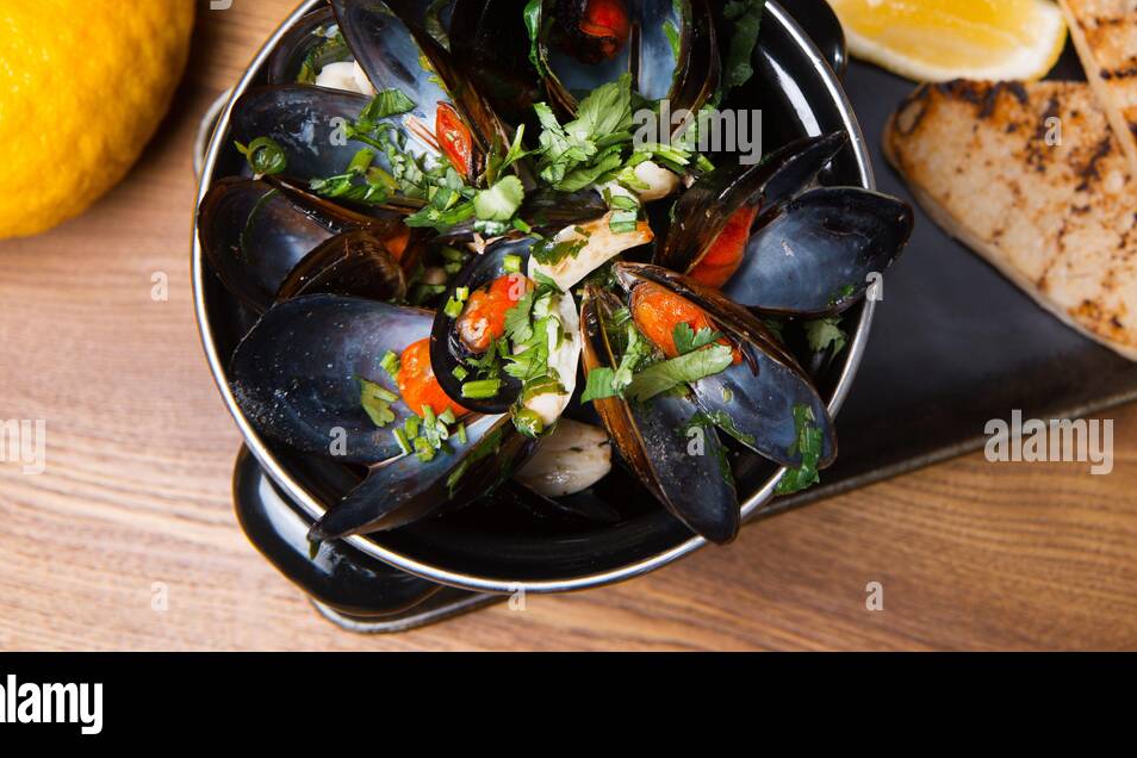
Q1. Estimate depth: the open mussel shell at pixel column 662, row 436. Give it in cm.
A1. 35.5 cm.

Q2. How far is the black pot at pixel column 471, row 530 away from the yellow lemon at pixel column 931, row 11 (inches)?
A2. 7.7 in.

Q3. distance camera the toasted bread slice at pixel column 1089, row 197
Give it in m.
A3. 0.472 m.

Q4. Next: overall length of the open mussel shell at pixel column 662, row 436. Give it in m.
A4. 0.060 m.

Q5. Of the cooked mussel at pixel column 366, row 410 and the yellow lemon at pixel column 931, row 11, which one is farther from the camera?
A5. The yellow lemon.

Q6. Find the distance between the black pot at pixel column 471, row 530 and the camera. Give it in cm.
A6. 37.2 cm.

